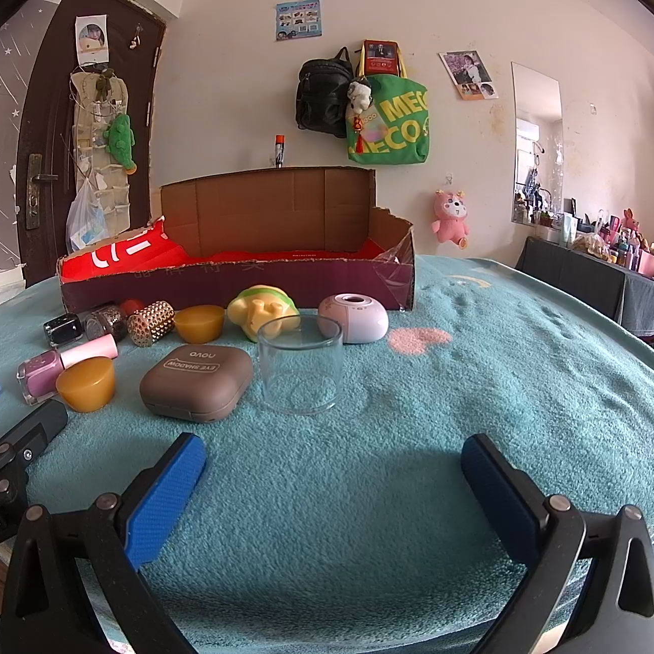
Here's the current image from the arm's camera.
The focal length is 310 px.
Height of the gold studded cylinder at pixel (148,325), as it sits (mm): 24
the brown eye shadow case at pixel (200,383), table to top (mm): 18
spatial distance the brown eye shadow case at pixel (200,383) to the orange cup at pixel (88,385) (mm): 64
